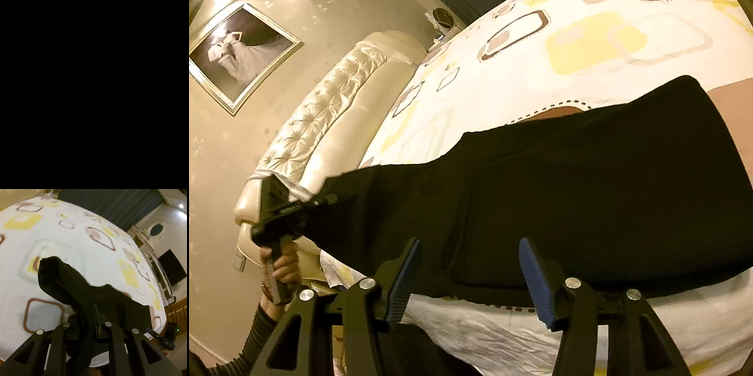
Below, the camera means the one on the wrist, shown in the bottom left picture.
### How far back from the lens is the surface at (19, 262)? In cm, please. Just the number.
20.9

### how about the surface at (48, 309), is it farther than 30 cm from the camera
Nope.

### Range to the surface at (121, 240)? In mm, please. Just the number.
918

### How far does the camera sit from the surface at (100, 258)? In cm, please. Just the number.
46.4

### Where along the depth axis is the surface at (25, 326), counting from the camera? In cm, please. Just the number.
14.7

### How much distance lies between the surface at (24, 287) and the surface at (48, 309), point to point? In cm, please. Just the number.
9.8

